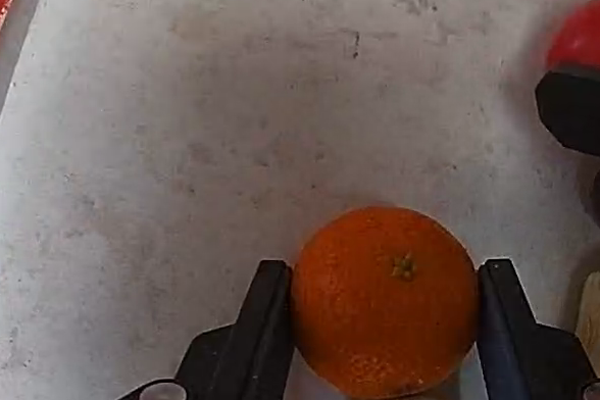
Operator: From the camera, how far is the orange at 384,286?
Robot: The depth is 0.102 metres.
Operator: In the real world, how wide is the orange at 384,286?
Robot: I'd estimate 0.032 metres.
